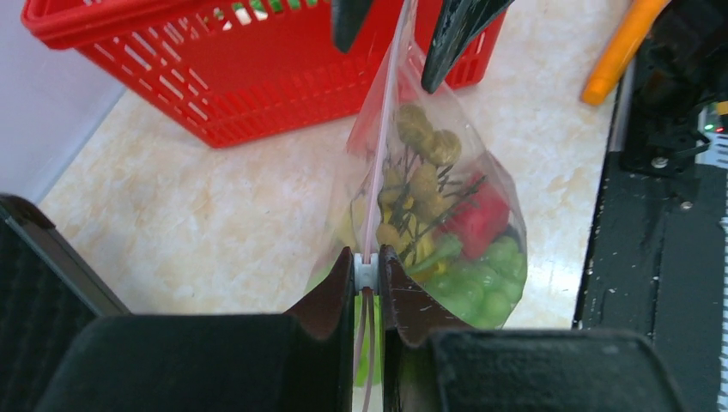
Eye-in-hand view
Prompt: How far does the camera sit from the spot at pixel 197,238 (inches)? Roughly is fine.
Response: Around 18 in.

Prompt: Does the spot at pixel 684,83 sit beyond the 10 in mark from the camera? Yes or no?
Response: Yes.

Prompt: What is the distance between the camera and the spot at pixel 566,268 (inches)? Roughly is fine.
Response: 15 in, roughly.

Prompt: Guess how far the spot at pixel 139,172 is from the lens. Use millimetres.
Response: Roughly 527 mm.

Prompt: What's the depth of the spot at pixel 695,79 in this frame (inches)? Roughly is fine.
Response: Roughly 14 in.

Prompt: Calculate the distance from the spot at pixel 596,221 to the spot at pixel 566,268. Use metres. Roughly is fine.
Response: Best guess: 0.06 m.

